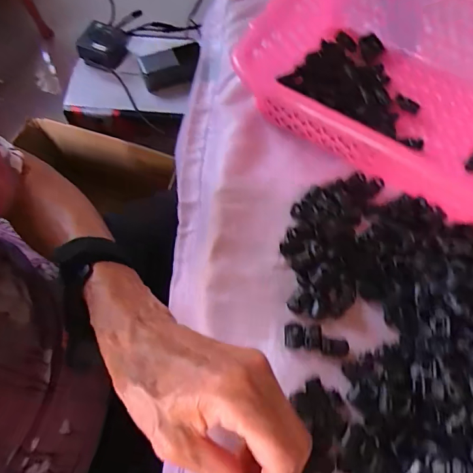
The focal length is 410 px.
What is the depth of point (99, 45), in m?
0.802
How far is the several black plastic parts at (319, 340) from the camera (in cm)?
30.8
